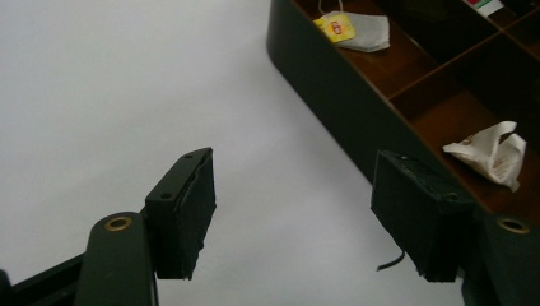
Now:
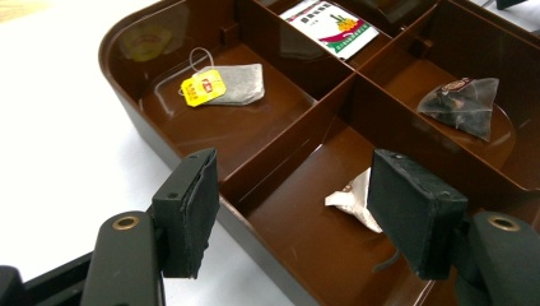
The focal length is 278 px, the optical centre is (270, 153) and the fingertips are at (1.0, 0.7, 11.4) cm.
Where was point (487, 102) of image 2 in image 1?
out of view
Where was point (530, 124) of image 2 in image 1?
out of view
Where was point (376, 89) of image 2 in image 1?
[520, 52]
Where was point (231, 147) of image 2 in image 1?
[348, 89]
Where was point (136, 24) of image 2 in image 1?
out of view
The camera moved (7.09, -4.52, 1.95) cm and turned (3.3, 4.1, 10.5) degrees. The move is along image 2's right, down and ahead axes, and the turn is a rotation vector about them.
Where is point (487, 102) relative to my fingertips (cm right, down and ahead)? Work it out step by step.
Match in image 1: out of view, so can't triangulate
Depth by eye ≈ 21.6 cm
Right of the camera ≈ 17.1 cm
Down from the camera ≈ -4.0 cm
From the fingertips = (right, down, depth) - fingertips = (17.1, -4.0, 21.6) - (1.0, 0.7, 11.4) = (16.1, -4.7, 10.2) cm
Between the fingers? no
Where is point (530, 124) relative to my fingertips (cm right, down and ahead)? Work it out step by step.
Match in image 1: out of view, so can't triangulate
Depth by eye ≈ 22.7 cm
Right of the camera ≈ 21.5 cm
Down from the camera ≈ -2.4 cm
From the fingertips = (right, down, depth) - fingertips = (21.5, -2.4, 22.7) - (1.0, 0.7, 11.4) = (20.5, -3.1, 11.3) cm
Between the fingers? no
